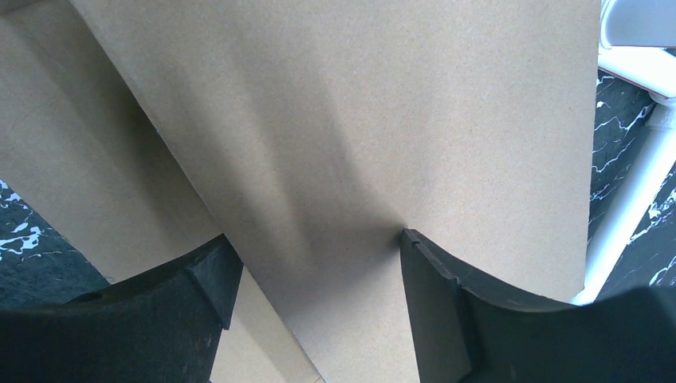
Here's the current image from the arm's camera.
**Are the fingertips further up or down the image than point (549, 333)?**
up

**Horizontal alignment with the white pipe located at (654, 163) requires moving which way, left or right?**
right

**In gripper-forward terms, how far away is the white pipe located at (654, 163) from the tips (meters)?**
approximately 0.119m

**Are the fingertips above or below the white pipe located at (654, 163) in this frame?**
below

